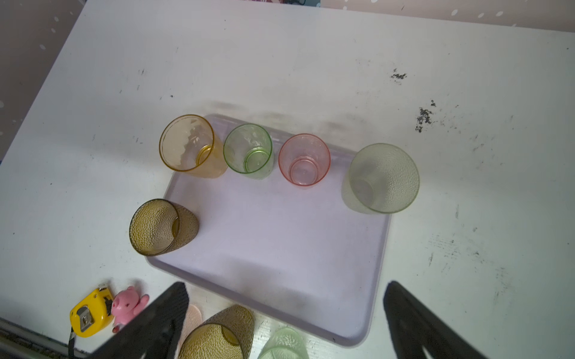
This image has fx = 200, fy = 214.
**If this photo were flipped top-to-bottom, on which side would the pink toy appear, right or left?**
Left

**For the shortest reach from an image edge to the pink toy, should the arm enter from the left or right edge?**
Left

